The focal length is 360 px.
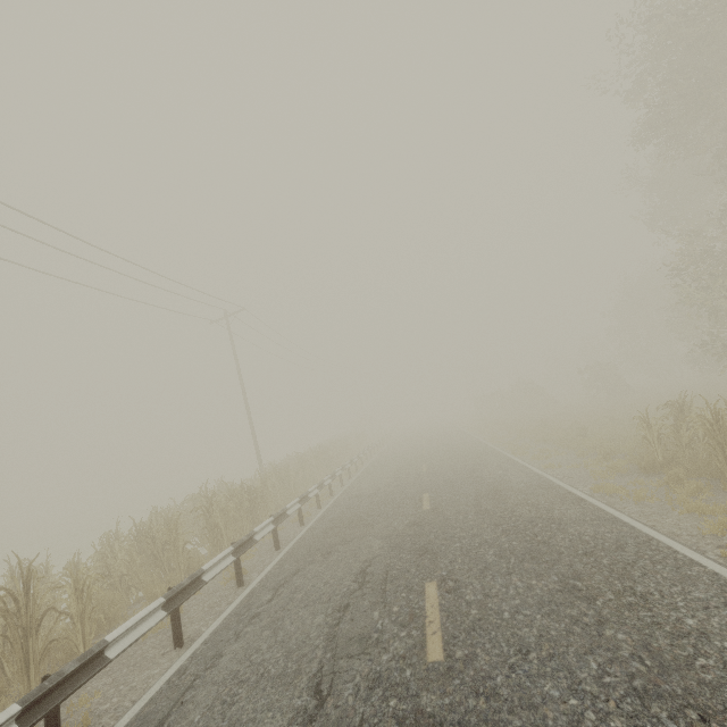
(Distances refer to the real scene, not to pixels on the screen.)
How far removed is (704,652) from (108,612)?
932 centimetres

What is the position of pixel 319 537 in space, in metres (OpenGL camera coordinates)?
(-1.13, -4.49, -9.36)

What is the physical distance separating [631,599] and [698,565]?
1336mm

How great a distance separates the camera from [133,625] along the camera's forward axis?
4785mm

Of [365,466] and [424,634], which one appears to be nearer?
[424,634]

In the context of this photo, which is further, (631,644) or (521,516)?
(521,516)

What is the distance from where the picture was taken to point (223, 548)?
10.2 m

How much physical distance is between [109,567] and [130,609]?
2.05 meters

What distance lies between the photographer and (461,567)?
5.85 metres

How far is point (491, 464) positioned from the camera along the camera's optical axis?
14086mm

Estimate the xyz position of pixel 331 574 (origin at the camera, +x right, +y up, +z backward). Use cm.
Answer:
(-60, -394, -679)

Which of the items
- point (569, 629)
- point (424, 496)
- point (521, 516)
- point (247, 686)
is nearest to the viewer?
point (569, 629)

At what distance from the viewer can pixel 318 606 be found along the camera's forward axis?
566 cm

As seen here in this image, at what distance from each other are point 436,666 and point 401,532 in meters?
4.49

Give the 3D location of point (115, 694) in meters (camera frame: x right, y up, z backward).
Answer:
(-3.38, -4.52, -4.96)

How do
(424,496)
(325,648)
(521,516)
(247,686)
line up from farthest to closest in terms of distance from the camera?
(424,496) > (521,516) > (325,648) > (247,686)

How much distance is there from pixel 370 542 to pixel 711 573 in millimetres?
5584

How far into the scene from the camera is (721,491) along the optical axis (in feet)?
24.1

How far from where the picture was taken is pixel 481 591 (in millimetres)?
5023

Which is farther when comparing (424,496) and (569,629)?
(424,496)

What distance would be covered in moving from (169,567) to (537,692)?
9753 millimetres
